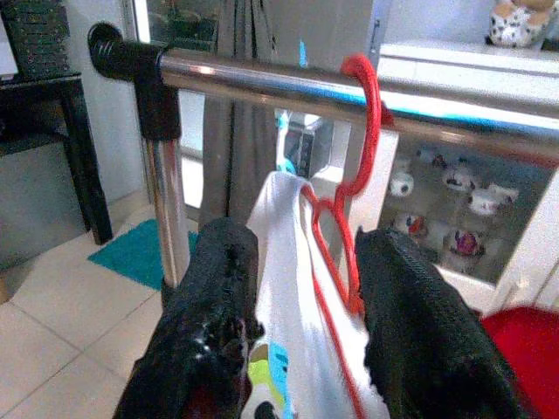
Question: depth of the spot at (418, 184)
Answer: 821mm

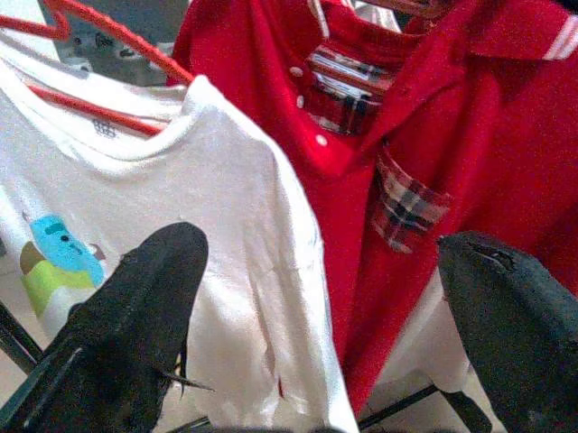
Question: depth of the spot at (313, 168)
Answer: 352mm

